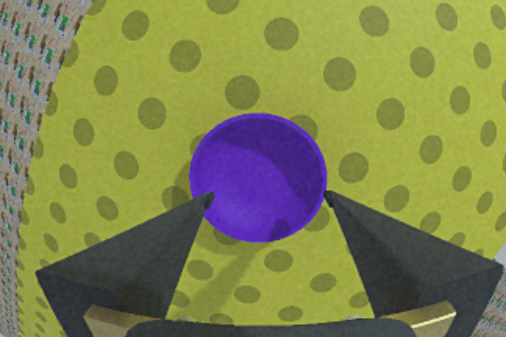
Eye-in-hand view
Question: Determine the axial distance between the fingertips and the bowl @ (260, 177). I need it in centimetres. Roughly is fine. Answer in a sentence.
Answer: Along the tool axis, the bowl @ (260, 177) sits beyond the tool tip by 4 centimetres.

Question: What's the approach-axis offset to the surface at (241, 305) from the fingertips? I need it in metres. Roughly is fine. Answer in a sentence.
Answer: The fingertips would come level with the surface at (241, 305) after a forward move of 0.05 metres.

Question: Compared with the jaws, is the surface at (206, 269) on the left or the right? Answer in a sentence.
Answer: Relative to my fingers, the surface at (206, 269) is on my left.

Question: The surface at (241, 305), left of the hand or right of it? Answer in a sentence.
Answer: The lateral correction needed for the surface at (241, 305) is to the left.

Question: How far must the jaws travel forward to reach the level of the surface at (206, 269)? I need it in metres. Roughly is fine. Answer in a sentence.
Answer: Looking down the gripper's axis, the fingertips are behind the surface at (206, 269) by 0.05 metres.

